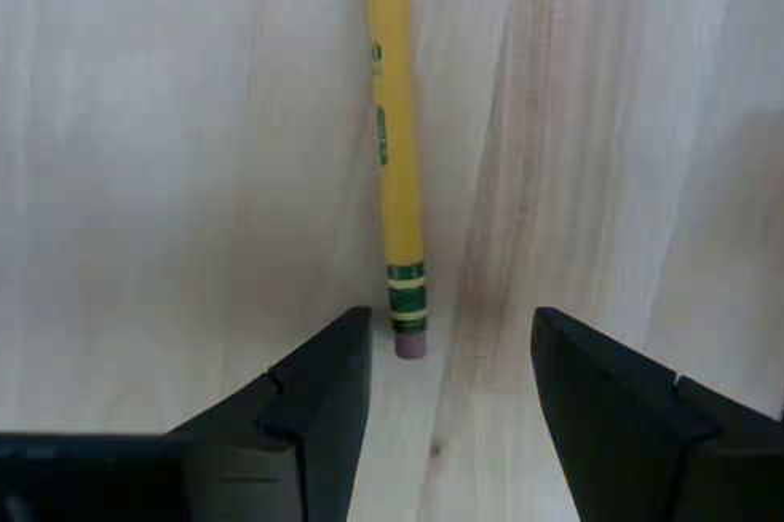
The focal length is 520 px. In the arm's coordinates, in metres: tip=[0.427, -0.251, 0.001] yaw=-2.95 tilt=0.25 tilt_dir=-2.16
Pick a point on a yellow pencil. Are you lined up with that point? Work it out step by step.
Yellow pencil: pixel (393, 40)
Spot straight below the gripper: (436, 327)
Error right in the image ≈ -0.010 m
Error up in the image ≈ 0.057 m
Image right, in the arm's axes = (cos(yaw), sin(yaw)) = (cos(-2.95), sin(-2.95)) = (-0.982, -0.190)
Image up, in the arm's axes = (-sin(yaw), cos(yaw)) = (0.190, -0.982)
Move = error right · image right + error up · image up = -0.010 · (-0.982, -0.190) + 0.057 · (0.190, -0.982) = (0.021, -0.054) m
Goal = tip + move = (0.427, -0.251) + (0.021, -0.054) = (0.448, -0.305) m
Length of the move = √(0.021² + (-0.054)²) = 0.058 m
Lined up (within 0.02 m)? 0.058 ≥ 0.02, so no
